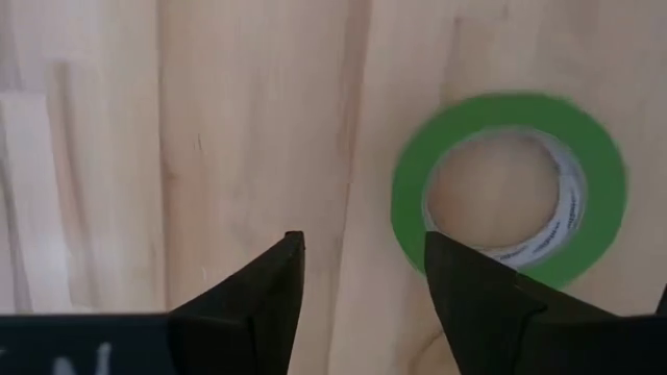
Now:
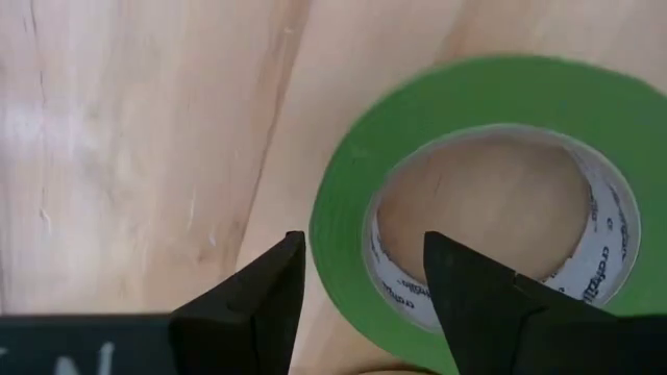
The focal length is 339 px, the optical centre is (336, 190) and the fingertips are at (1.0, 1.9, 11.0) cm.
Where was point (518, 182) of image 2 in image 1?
[510, 169]
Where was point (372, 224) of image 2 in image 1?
[428, 208]
